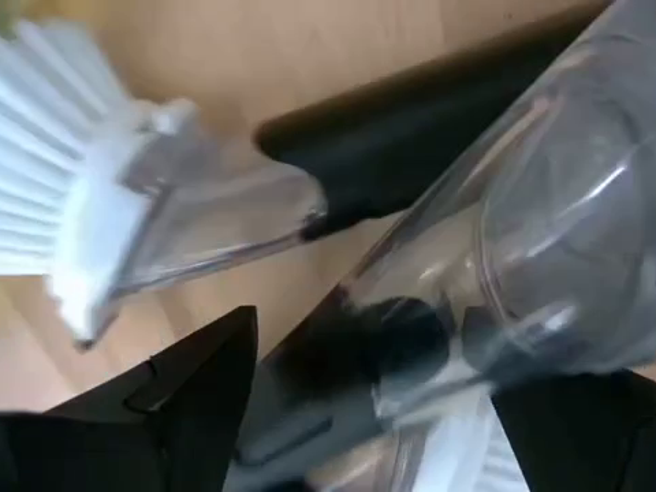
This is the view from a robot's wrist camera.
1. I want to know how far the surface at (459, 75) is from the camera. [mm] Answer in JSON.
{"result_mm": 97}
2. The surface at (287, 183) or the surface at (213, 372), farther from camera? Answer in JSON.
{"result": "surface at (287, 183)"}
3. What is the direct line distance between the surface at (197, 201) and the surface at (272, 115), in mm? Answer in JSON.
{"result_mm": 31}
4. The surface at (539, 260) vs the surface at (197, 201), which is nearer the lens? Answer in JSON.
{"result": "surface at (539, 260)"}
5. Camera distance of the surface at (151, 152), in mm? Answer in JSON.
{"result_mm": 106}
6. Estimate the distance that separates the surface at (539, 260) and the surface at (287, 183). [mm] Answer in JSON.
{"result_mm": 61}
